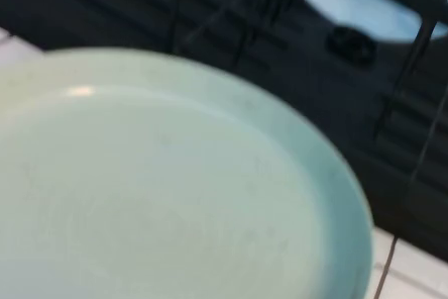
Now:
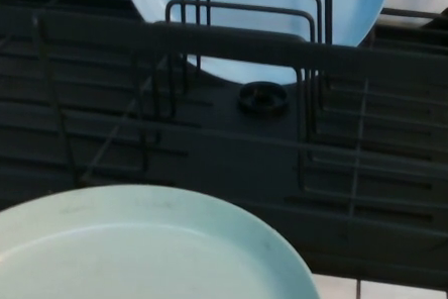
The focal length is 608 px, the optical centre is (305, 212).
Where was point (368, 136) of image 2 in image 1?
[441, 115]
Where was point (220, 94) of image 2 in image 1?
[315, 25]
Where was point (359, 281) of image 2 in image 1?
[396, 238]
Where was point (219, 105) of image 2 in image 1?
[311, 35]
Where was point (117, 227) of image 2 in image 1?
[197, 105]
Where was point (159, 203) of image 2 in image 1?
[244, 97]
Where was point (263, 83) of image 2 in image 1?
[357, 29]
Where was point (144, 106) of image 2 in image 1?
[242, 9]
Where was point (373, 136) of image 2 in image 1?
[446, 117]
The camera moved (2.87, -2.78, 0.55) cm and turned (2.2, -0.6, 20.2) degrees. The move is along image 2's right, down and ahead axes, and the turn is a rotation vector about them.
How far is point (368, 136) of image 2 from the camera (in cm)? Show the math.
Same point in image 1: (441, 115)
Lens distortion: small
Corrected for the turn = (441, 115) rotated by (-2.2, 0.6, -20.2) degrees = (409, 96)
Shift in x = 409 - 368 = 41 px
Pixels from centre = 409 - 305 = 104 px
Depth = (focal length * move right - pixels from centre * move ahead) / shift = (608 * 2.87 - 104 * 0.55) / 41 = (1744.96 - 57.2) / 41 = 1687.76 / 41 = 41.2 cm
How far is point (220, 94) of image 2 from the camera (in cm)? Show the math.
Same point in image 1: (315, 25)
Lens distortion: small
Corrected for the turn = (315, 25) rotated by (-2.2, 0.6, -20.2) degrees = (261, 57)
Shift in x = 261 - 220 = 41 px
Pixels from centre = 261 - 305 = -44 px
Depth = (focal length * move right - pixels from centre * move ahead) / shift = (608 * 2.87 - (-44) * 0.55) / 41 = (1744.96 - (-24.2)) / 41 = 1769.16 / 41 = 43.2 cm
